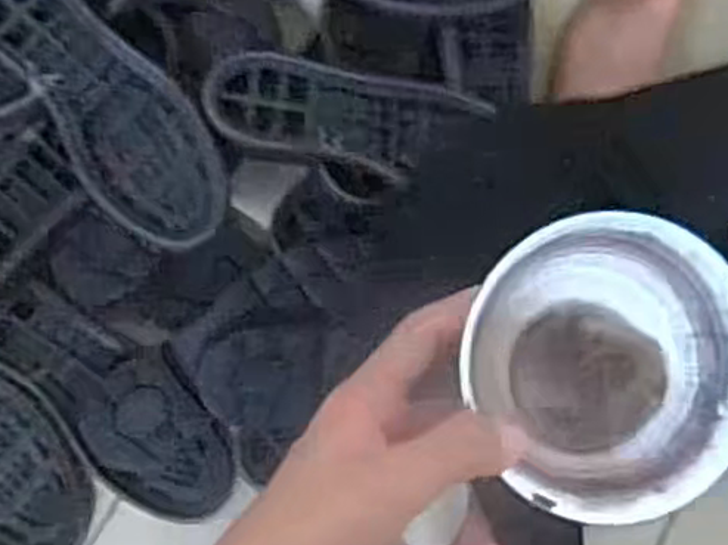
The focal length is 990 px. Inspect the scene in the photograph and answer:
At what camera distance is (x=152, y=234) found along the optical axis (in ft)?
2.361

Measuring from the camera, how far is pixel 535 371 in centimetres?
40.4

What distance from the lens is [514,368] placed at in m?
0.403

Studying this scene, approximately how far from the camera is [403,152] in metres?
0.743

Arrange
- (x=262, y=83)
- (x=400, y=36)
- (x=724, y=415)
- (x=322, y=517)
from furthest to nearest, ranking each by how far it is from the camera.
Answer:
(x=400, y=36)
(x=262, y=83)
(x=724, y=415)
(x=322, y=517)

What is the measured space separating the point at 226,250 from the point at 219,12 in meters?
0.189

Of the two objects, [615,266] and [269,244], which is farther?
[269,244]

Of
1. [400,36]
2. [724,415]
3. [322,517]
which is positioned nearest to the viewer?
[322,517]

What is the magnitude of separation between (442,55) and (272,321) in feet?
0.854

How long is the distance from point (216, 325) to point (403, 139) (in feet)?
0.651

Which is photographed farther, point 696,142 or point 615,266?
point 696,142

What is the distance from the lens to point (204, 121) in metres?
0.725

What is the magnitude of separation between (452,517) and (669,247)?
0.434ft

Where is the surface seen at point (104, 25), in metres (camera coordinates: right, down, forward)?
(-0.192, -0.184, 0.754)

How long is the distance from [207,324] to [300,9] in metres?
0.268

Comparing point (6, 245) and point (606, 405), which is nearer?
point (606, 405)

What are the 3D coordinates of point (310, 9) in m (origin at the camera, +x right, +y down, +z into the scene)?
(-0.042, -0.215, 0.815)

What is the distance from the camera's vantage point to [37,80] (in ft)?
2.388

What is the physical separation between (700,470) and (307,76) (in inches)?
18.41

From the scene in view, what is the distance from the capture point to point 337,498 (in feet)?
1.085

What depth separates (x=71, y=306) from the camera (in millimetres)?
766

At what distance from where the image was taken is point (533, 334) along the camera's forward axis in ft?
1.330

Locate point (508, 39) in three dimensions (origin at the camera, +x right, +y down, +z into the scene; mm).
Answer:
(119, -191, 804)
